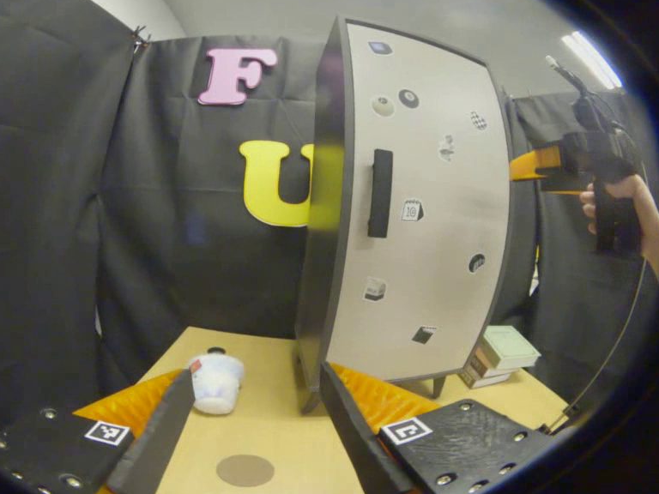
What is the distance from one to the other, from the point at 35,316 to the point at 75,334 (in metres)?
0.172

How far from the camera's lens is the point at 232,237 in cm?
83.5

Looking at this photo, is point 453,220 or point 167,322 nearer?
point 453,220

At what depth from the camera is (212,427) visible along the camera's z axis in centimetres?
38.2

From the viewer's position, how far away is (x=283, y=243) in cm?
87.0

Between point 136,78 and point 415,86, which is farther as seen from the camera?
point 136,78

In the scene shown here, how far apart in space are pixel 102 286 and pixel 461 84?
4.302 ft

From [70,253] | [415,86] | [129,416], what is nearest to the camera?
[129,416]

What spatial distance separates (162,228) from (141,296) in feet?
1.015

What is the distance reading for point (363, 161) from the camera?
397mm

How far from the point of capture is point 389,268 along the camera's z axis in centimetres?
43.9

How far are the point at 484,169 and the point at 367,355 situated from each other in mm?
452

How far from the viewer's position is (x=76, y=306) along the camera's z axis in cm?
60.2

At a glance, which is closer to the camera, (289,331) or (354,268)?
(354,268)

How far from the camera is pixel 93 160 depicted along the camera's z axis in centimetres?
63.6

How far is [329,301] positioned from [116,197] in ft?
2.739

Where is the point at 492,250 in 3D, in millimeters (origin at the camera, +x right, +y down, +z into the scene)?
(342, 14, 496)

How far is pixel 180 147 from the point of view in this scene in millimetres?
757

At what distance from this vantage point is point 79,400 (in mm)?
583

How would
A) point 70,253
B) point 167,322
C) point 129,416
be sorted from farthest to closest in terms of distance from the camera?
point 167,322
point 70,253
point 129,416

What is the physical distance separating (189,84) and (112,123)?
1.099ft

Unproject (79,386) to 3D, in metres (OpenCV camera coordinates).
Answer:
(-0.896, 0.664, 0.589)

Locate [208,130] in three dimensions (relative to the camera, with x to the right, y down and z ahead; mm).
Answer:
(-383, -446, 773)
